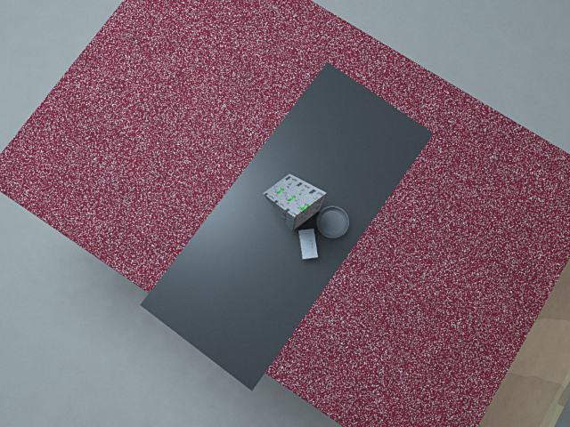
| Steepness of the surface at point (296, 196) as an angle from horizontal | 59 deg |
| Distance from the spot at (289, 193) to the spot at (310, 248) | 5 in |
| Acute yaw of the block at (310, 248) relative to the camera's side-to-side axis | 82 deg |
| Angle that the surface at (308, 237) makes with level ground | 1 deg |
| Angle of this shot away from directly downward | 10 deg |
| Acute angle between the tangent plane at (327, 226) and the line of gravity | 89 deg |
